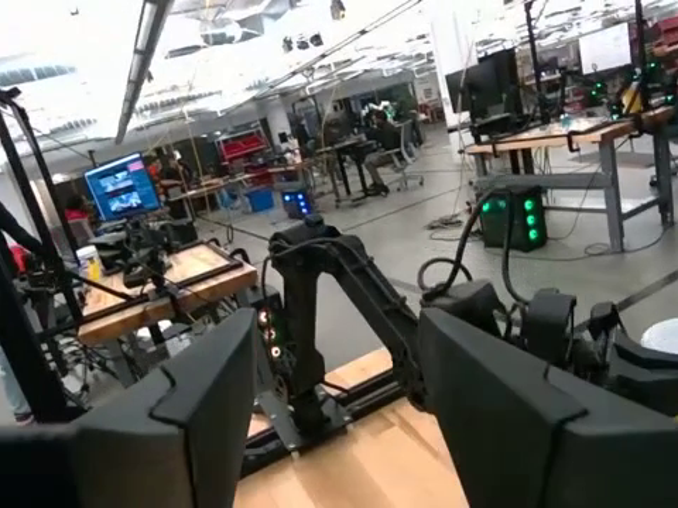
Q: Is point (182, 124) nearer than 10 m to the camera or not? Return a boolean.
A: true
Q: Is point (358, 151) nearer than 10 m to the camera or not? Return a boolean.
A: true
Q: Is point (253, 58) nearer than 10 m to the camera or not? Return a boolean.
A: true
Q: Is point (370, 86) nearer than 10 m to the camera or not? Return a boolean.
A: true
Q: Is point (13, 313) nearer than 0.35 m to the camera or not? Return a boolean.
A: false
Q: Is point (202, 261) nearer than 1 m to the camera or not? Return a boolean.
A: false
